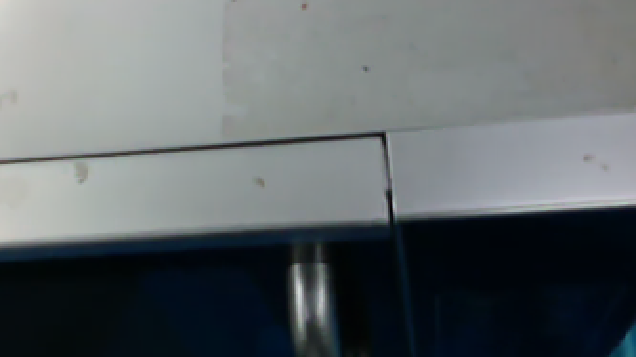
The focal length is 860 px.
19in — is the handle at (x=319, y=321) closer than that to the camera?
Yes
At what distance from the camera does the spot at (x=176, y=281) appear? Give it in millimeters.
245mm
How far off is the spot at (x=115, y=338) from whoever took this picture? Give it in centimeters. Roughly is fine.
31cm
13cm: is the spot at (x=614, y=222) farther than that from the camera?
Yes
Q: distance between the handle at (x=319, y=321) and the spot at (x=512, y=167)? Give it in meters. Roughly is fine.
0.07m
